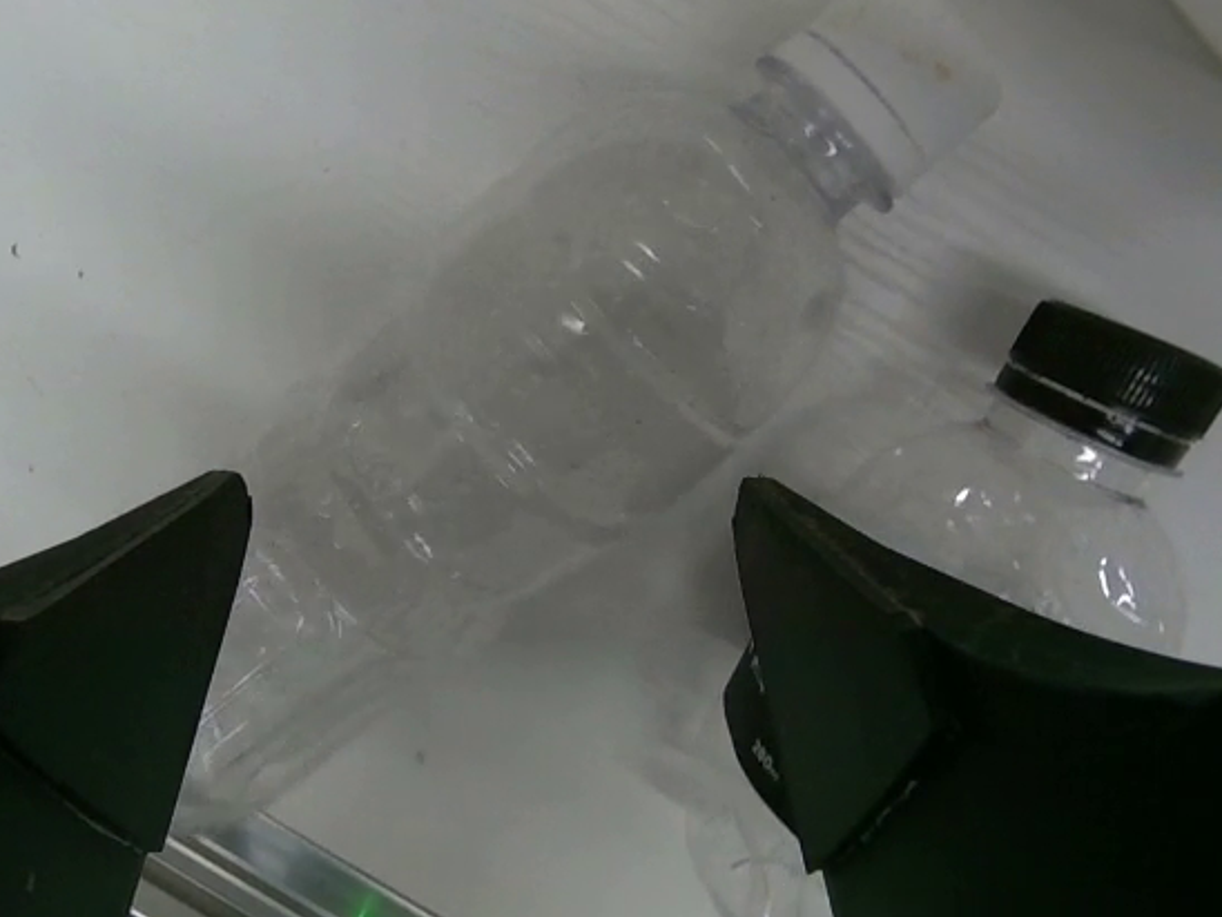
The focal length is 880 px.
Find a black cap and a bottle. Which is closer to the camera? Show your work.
Black cap: at (1087, 371), depth ≈ 14.1 cm
Bottle: at (636, 300), depth ≈ 18.3 cm
Depths: 14.1 < 18.3
Answer: black cap
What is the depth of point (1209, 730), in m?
0.05
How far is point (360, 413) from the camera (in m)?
0.21
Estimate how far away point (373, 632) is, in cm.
22.4
